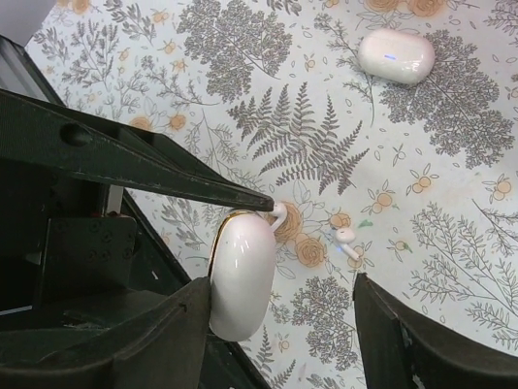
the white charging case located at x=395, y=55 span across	1.6 inches
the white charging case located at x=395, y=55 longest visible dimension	2.5 inches
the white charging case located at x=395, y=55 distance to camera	12.7 inches
